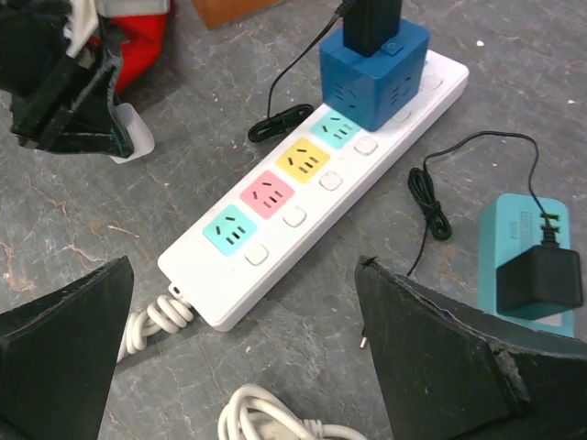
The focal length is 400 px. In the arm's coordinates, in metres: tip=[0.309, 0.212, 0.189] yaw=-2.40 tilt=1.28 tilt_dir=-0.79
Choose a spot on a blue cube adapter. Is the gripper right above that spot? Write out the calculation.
Blue cube adapter: at (370, 82)
Spot straight below the gripper: (270, 328)
Offset right in the picture ≈ 0.079 m
Offset up in the picture ≈ 0.156 m
Picture right, in the arm's axes = (cos(yaw), sin(yaw)) = (cos(-2.40), sin(-2.40)) = (-0.737, -0.675)
Picture up, in the arm's axes = (-sin(yaw), cos(yaw)) = (0.675, -0.737)
Move = offset right * picture right + offset up * picture up = 0.079 * (-0.737, -0.675) + 0.156 * (0.675, -0.737) = (0.047, -0.168) m
Goal = tip + move = (0.309, 0.212) + (0.047, -0.168) = (0.356, 0.044) m
Length of the move = sqrt(0.047^2 + (-0.168)^2) = 0.174 m
Lined up (within 0.02 m)? 0.174 >= 0.02, so no
